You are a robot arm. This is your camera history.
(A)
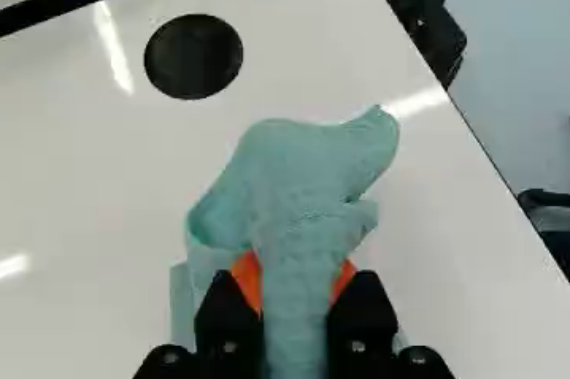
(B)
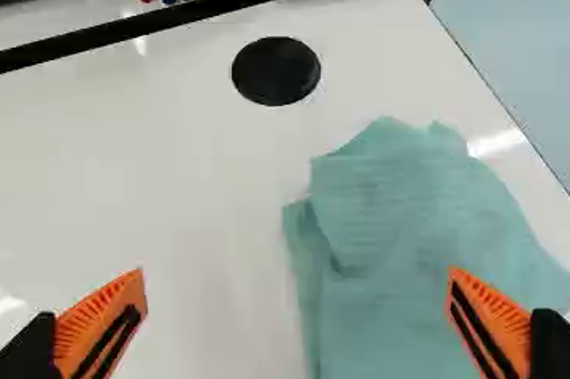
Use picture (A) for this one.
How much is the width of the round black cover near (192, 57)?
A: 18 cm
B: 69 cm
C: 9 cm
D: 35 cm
C
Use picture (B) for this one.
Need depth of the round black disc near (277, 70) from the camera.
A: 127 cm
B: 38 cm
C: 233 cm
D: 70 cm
B
